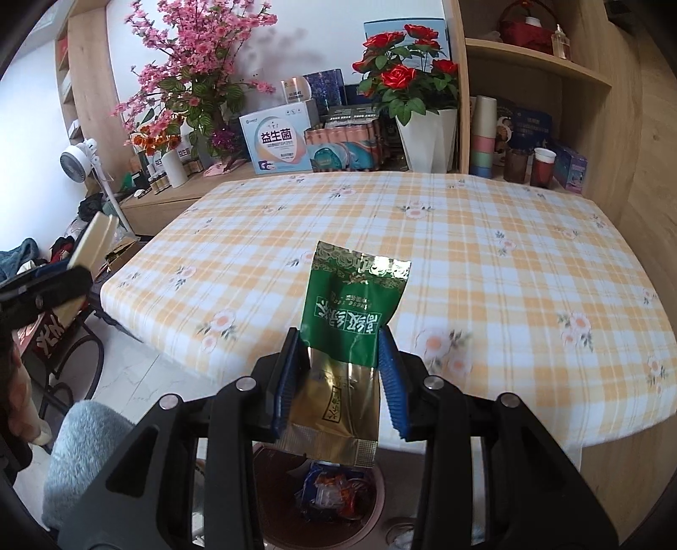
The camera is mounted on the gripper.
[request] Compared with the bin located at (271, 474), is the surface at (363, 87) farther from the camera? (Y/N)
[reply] Y
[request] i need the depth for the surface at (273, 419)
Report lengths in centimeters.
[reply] 6.6 centimeters
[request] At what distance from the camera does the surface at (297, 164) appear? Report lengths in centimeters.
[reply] 82.3 centimeters
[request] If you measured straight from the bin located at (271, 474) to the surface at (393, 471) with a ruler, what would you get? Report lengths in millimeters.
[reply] 312 millimeters
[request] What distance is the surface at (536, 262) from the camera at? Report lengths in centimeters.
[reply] 31.7 centimeters
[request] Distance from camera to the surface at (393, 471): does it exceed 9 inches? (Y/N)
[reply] Y
